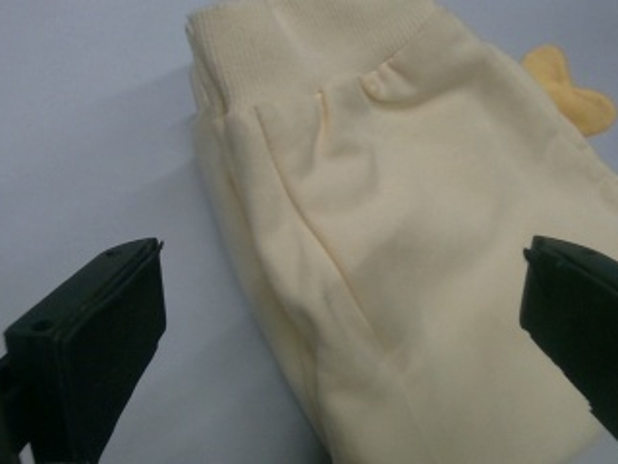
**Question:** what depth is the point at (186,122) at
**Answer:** 19.4 cm

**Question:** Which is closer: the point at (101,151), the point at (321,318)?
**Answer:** The point at (321,318)

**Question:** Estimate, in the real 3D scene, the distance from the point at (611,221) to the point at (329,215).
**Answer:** 11.9 cm

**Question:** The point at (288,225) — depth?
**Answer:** 12.1 cm

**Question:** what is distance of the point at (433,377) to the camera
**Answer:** 12.4 cm

